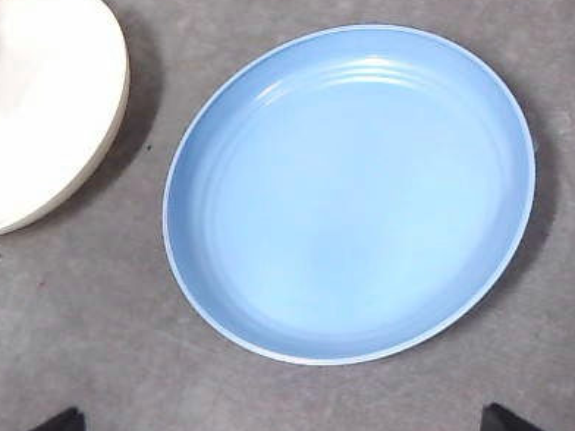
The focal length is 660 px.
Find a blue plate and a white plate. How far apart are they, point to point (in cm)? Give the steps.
Blue plate: pixel (348, 197), depth ≈ 36.8 cm
White plate: pixel (15, 116), depth ≈ 46.6 cm
Offset in the image plane ≈ 23.4 cm
Depth offset = 46.6 - 36.8 = 9.8 cm
Distance = √(offset in the image plane² + depth offset²) = √(23.4² + 9.8²) = 25.4 cm
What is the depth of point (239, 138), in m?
0.399
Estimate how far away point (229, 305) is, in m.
0.355
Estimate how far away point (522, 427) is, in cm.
11.0
